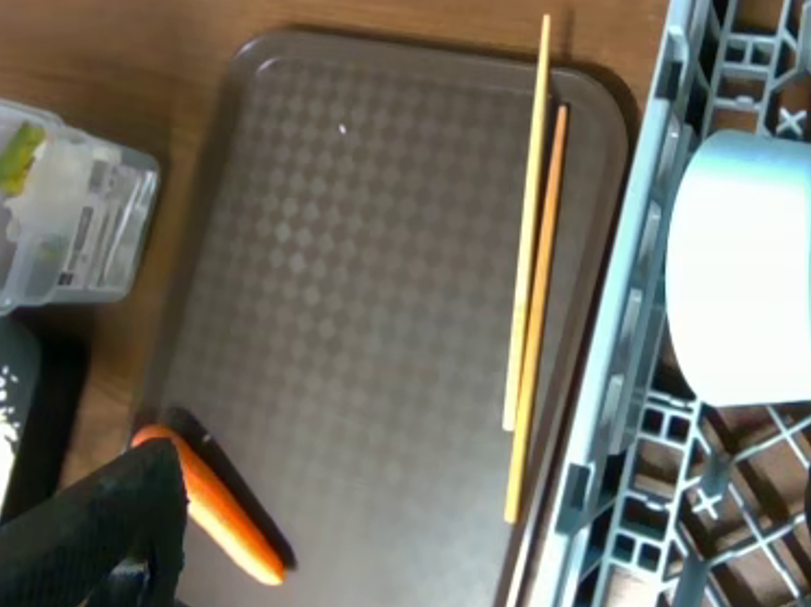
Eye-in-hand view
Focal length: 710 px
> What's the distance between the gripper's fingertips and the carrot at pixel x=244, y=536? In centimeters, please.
Around 41.3 cm to the carrot at pixel x=244, y=536.
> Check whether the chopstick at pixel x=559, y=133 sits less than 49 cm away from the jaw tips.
yes
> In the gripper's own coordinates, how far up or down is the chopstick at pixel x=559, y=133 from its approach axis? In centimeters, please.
You'd move 4.5 cm down.
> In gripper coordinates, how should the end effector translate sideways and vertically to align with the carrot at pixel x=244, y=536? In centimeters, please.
Move 16.4 cm left and 28.3 cm down.
